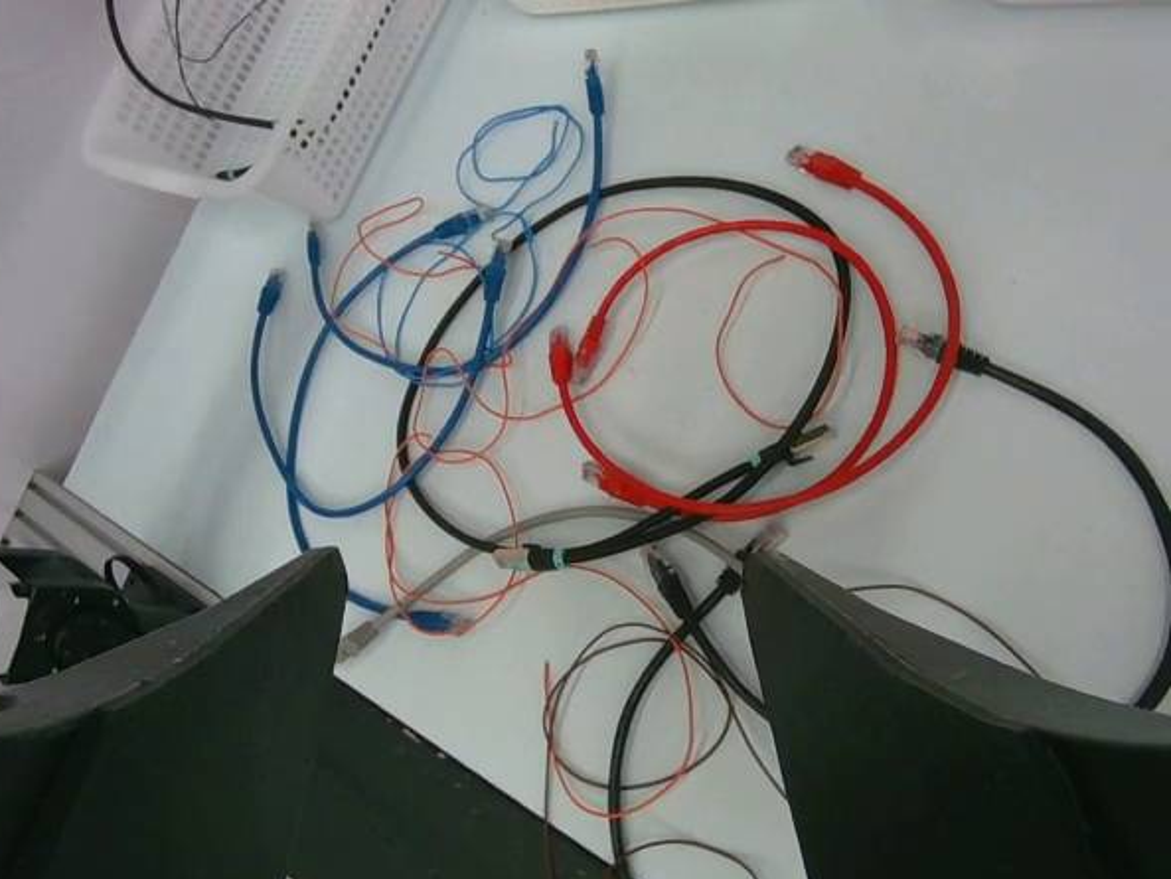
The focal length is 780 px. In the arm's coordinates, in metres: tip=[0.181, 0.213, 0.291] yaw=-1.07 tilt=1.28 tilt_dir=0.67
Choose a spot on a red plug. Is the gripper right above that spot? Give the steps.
Red plug: at (822, 166)
Going straight down, the gripper lands at: (818, 681)
Error right in the picture: about 0.039 m
Error up in the picture: about 0.280 m
Picture right, in the arm's axes = (cos(yaw), sin(yaw)) = (cos(-1.07), sin(-1.07)) = (0.480, -0.877)
Picture up, in the arm's axes = (-sin(yaw), cos(yaw)) = (0.877, 0.480)
Move = error right * picture right + error up * picture up = 0.039 * (0.480, -0.877) + 0.280 * (0.877, 0.480) = (0.264, 0.100) m
Goal = tip + move = (0.181, 0.213) + (0.264, 0.100) = (0.445, 0.313) m
Distance to move = sqrt(0.264^2 + 0.100^2) = 0.282 m
Lined up (within 0.02 m)? 0.282 >= 0.02, so no
